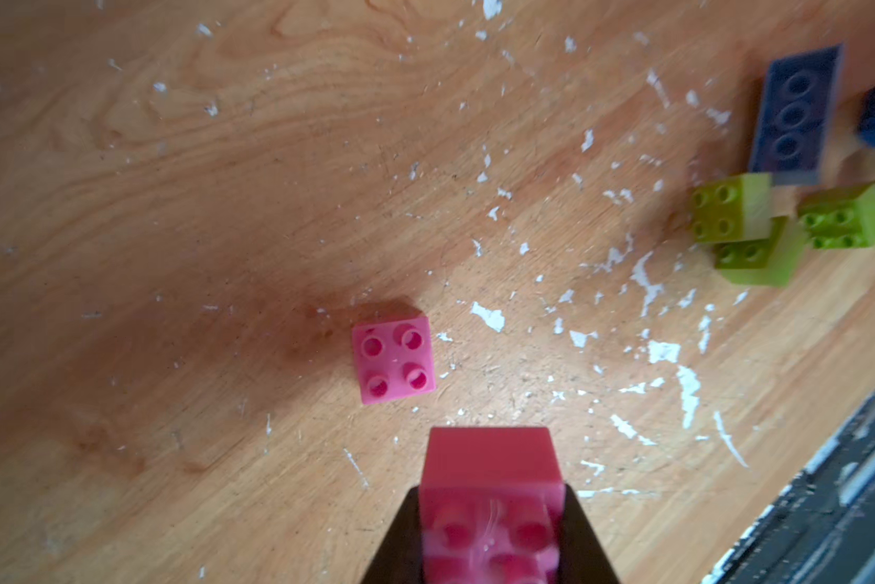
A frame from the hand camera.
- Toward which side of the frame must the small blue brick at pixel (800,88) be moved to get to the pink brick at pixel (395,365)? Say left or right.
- Left.
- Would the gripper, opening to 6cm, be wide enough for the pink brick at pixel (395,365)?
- Yes.
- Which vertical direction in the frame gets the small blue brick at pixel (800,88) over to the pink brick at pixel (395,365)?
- Down.
